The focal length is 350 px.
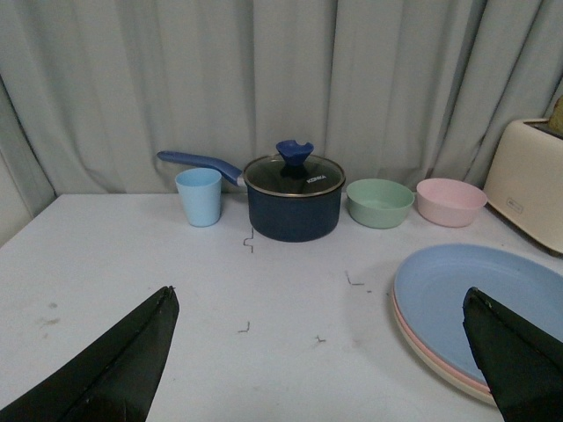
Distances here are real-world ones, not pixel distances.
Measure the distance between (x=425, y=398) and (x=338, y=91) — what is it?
0.47 meters

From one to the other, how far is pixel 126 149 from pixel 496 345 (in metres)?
0.67

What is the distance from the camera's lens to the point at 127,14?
520 millimetres

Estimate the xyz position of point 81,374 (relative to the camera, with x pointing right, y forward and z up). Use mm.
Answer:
(-38, 66, -30)

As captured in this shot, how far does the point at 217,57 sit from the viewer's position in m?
0.56

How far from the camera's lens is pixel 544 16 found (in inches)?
20.78

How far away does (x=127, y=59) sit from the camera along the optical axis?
54.9 centimetres

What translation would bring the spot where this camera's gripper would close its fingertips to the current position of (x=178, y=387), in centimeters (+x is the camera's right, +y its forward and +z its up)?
(-11.3, 25.2, -15.2)

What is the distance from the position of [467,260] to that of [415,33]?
361mm

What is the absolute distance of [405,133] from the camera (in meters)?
0.65

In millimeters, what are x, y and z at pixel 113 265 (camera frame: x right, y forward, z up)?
(-255, 529, -74)

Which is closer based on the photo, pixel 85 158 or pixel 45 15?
pixel 45 15

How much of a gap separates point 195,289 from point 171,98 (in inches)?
12.86

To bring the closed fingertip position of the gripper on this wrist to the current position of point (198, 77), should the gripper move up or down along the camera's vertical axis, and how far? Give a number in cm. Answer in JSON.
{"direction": "up", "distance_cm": 24.7}

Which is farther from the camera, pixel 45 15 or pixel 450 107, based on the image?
pixel 450 107

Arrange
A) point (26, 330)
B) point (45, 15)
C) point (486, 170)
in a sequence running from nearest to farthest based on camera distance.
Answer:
point (26, 330) < point (45, 15) < point (486, 170)

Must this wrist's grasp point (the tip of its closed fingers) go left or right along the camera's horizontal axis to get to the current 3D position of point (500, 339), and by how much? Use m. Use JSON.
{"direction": "right", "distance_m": 0.045}

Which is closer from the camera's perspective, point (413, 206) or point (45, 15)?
point (45, 15)

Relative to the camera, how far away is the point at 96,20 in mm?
515

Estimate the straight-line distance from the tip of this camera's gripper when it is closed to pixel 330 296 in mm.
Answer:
380

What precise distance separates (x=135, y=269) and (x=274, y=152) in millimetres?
318

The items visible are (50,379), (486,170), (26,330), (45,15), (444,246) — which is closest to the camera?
(50,379)

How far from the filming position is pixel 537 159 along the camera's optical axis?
0.56 metres

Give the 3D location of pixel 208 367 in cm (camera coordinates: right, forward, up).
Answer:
(-7.7, 37.4, -16.1)

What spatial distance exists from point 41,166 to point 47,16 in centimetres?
27.5

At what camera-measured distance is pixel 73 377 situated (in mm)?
65

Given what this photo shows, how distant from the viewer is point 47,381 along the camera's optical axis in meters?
0.06
